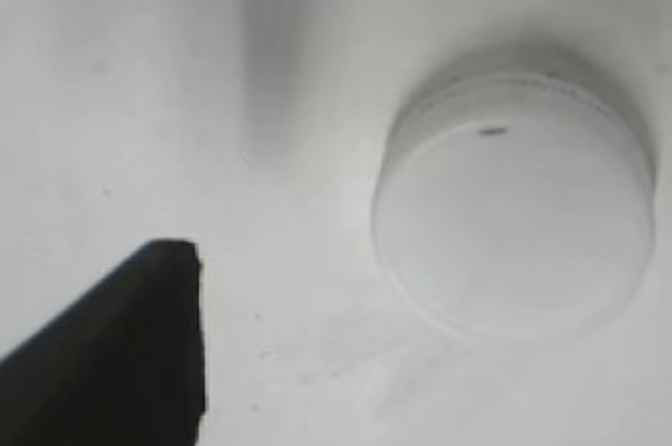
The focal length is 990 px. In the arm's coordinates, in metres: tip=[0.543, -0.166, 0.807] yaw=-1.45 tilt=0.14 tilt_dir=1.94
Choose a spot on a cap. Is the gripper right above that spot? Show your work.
Cap: pixel (514, 199)
Where the gripper would land: (486, 223)
Error right in the picture ~ 0.003 m
Error up in the picture ~ 0.004 m
Picture right, in the arm's axes = (cos(yaw), sin(yaw)) = (cos(-1.45), sin(-1.45)) = (0.121, -0.993)
Picture up, in the arm's axes = (-sin(yaw), cos(yaw)) = (0.993, 0.121)
Move = error right * picture right + error up * picture up = 0.003 * (0.121, -0.993) + 0.004 * (0.993, 0.121) = (0.004, -0.002) m
New position = tip + move = (0.543, -0.166) + (0.004, -0.002) = (0.547, -0.168) m
Distance to move = sqrt(0.004**2 + (-0.002)**2) = 0.004 m
Lined up (within 0.02 m)? 0.004 < 0.02, so yes
